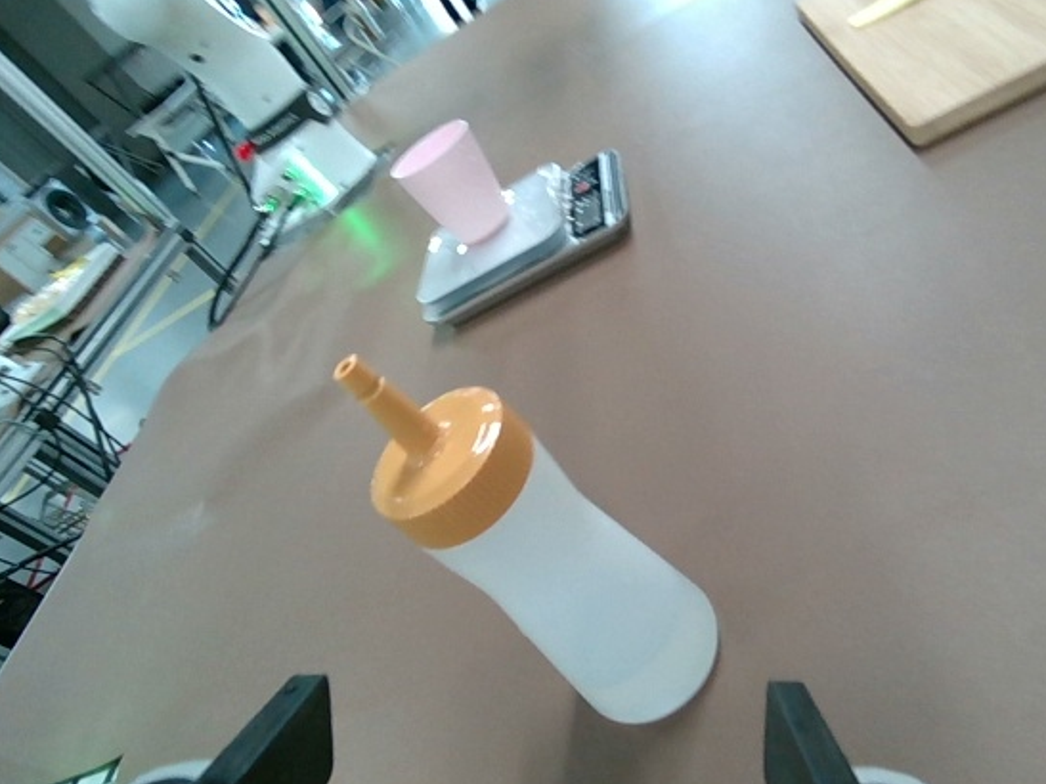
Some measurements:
**Question:** what's the camera-frame offset from the orange cap located at column 452, row 471 to the scale located at column 566, row 213 (left/right, up/down, forward/back)? A rough figure will do.
**Answer:** Right by 1 cm, up by 20 cm, forward by 42 cm

**Question:** Is the orange cap located at column 452, row 471 located up or down from the cup, as seen in the picture?
**Answer:** Down

**Question:** With the orange cap located at column 452, row 471 as the destination, does the cup travel closer to the camera or farther from the camera?
**Answer:** Closer

**Question:** Is the cup wider than 15 cm in width?
**Answer:** No

